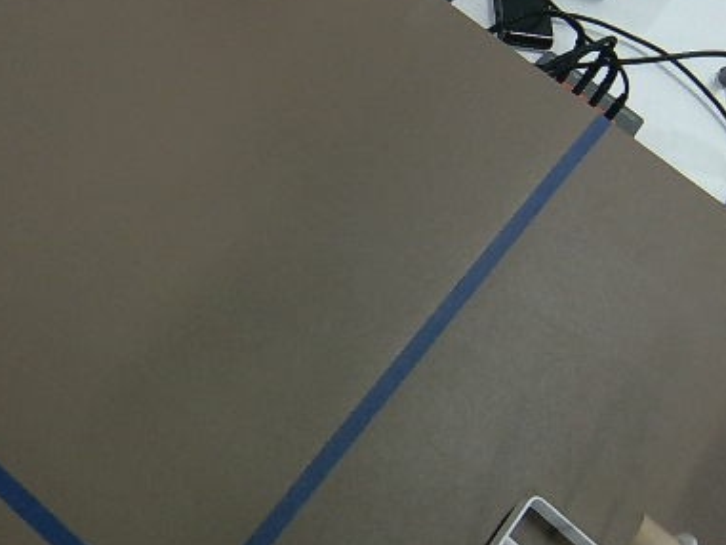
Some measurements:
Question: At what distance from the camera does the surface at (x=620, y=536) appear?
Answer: around 458 mm

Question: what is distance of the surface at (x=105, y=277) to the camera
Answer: around 441 mm

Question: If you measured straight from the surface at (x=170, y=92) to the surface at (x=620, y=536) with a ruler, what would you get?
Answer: around 337 mm

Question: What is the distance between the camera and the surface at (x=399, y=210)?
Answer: around 505 mm

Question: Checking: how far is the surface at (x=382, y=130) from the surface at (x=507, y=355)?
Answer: around 151 mm

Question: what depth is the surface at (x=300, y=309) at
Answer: around 463 mm

